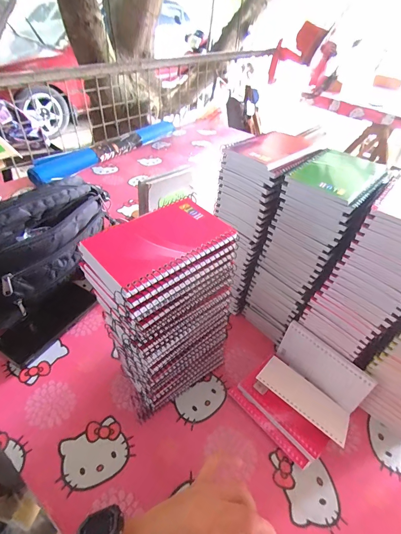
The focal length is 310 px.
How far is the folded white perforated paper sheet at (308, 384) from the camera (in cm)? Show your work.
Opposite edges: (258, 373), (346, 439)
Physical size ≈ 15.7 cm
Apparent size = √((346 − 258)² + (439 − 373)²) = 110 px
Depth = focal length × physical size / apparent size = 310 × 15.7 / 110 = 44.2 cm
